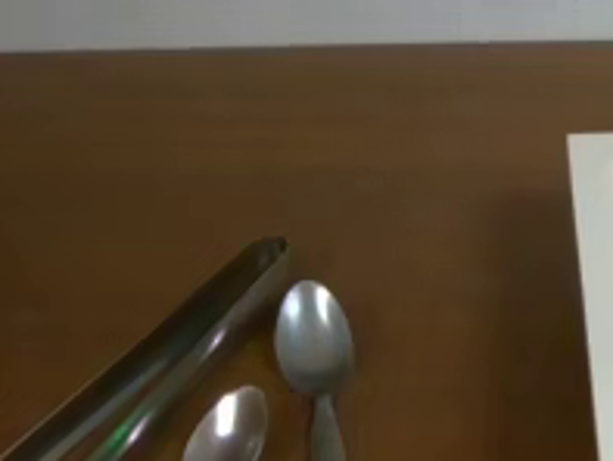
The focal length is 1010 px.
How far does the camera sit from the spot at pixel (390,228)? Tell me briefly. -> The range from the camera to the spot at pixel (390,228) is 45.8 cm.
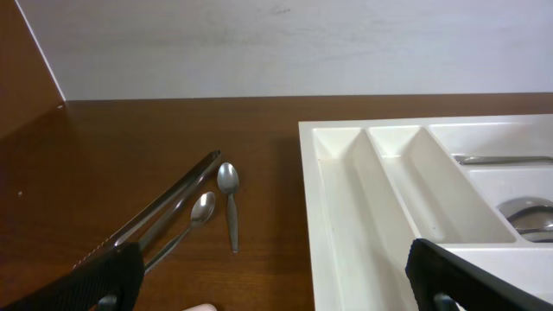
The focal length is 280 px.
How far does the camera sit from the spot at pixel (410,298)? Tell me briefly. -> The range from the camera to the spot at pixel (410,298) is 24.4 cm.
